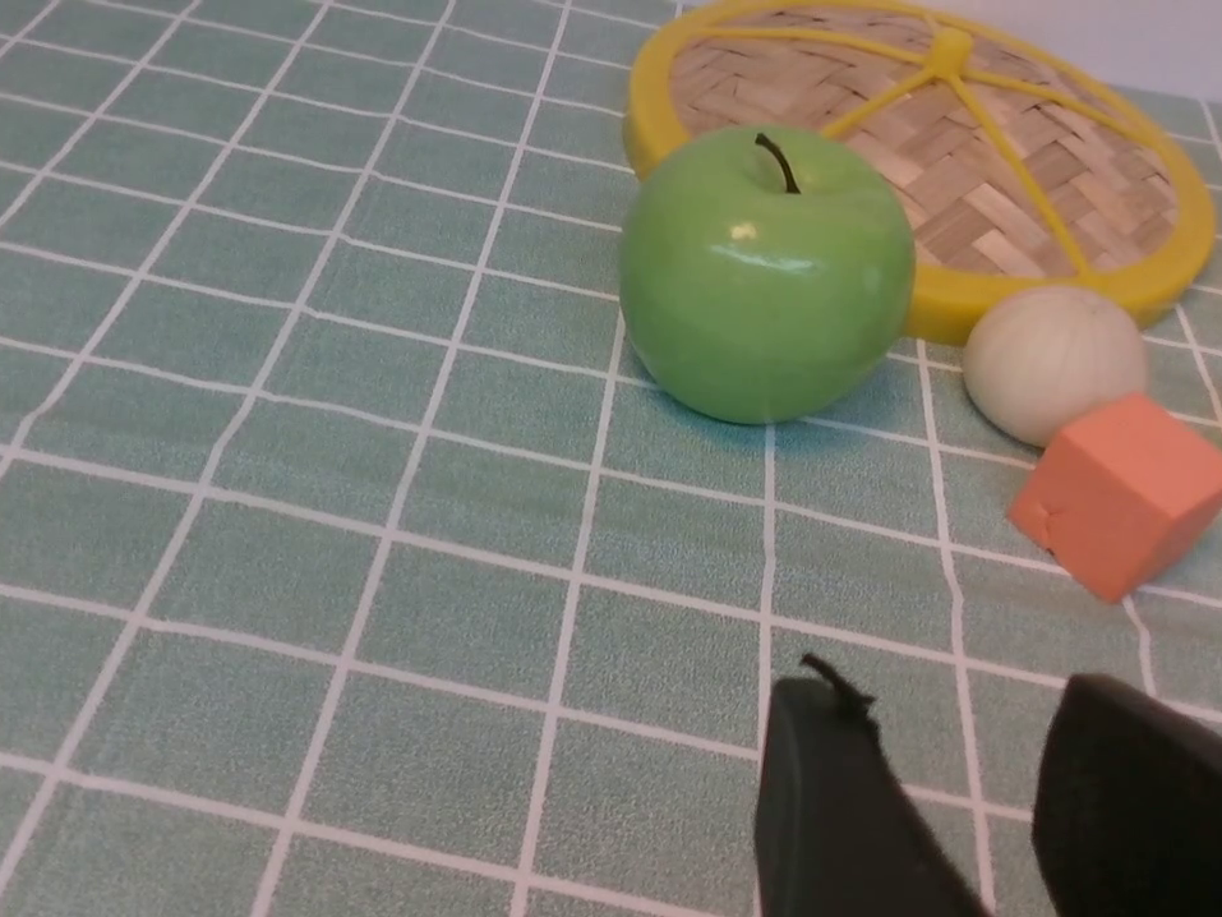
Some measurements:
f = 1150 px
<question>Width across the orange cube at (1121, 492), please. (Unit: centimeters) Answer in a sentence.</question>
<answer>The real-world width of the orange cube at (1121, 492) is close to 4.2 centimeters.</answer>
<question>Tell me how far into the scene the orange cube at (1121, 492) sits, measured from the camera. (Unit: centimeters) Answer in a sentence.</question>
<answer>Looking through the camera, the orange cube at (1121, 492) is about 28.6 centimeters away.</answer>
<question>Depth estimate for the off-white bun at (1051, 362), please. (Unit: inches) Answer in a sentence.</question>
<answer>From the viewpoint of this photo, the off-white bun at (1051, 362) is 12.7 inches away.</answer>
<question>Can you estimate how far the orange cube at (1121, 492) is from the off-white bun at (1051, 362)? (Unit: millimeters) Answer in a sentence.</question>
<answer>The off-white bun at (1051, 362) and the orange cube at (1121, 492) are 51 millimeters apart.</answer>
